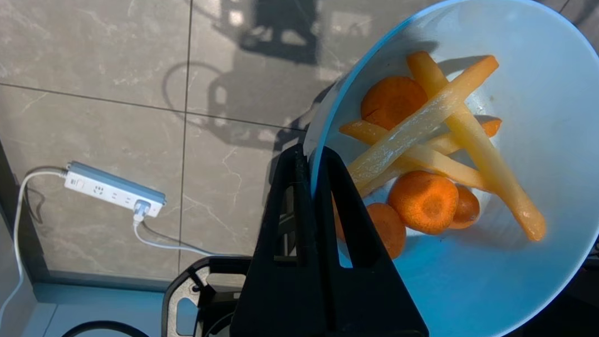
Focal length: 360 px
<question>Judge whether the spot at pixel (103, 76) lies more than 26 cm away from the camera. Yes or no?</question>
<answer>Yes</answer>
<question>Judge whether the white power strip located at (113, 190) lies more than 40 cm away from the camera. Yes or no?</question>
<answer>Yes</answer>
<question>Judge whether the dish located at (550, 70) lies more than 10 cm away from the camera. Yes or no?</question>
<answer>Yes</answer>
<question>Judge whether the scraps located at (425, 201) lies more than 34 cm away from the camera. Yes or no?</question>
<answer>No</answer>
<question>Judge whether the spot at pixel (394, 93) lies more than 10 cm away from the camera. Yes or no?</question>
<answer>Yes</answer>
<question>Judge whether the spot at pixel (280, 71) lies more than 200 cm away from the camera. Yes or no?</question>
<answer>No</answer>
